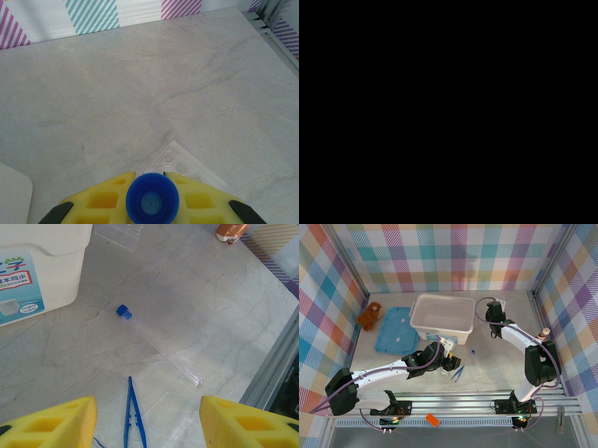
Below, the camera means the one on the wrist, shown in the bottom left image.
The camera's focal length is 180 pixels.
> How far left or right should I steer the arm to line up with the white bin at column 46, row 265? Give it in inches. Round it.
3 inches to the left
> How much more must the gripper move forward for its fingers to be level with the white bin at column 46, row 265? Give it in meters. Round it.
0.10 meters
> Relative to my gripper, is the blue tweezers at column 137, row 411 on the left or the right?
left
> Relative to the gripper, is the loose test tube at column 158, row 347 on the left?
no
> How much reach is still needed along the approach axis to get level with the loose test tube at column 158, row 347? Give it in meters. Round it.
0.17 meters
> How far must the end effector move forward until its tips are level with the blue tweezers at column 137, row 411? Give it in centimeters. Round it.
9 centimeters
